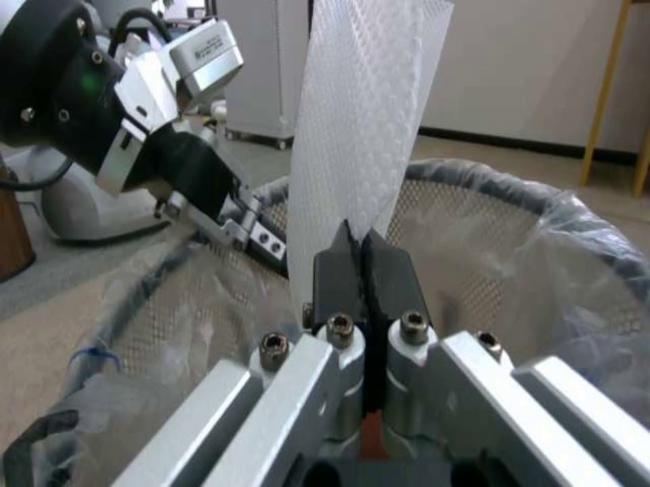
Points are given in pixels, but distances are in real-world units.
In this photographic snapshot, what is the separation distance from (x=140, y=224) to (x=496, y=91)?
1972 mm

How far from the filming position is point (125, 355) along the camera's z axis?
0.477ft

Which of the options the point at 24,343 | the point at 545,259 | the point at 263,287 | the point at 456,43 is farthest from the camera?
the point at 456,43

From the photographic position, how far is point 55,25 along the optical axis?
0.492 ft

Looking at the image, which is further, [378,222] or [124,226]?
[124,226]

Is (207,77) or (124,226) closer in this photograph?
(207,77)

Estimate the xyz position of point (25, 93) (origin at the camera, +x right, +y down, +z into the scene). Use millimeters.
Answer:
(-140, -52, 152)

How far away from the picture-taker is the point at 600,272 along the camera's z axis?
131 millimetres

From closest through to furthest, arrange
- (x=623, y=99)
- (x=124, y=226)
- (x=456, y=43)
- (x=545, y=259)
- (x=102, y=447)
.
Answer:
(x=102, y=447)
(x=545, y=259)
(x=124, y=226)
(x=623, y=99)
(x=456, y=43)

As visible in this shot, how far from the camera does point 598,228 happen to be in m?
0.139

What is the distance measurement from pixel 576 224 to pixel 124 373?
0.202 metres

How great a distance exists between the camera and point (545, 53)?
5.889 feet

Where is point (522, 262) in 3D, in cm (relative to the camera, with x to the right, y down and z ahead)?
(10.2, 0.8, 17.2)

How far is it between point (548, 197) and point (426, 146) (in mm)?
2044

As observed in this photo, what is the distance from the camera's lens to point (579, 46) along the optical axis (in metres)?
1.704

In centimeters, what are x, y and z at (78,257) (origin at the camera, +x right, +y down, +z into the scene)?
(-79.4, 3.6, 104.1)

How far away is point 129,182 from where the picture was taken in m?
0.181

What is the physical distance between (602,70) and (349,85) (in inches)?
84.45

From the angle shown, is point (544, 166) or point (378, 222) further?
point (544, 166)

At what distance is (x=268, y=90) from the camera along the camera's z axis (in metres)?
2.053

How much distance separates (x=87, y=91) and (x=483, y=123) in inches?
88.58

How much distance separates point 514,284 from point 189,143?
0.607 ft

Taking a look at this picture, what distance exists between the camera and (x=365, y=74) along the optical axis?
0.455 feet
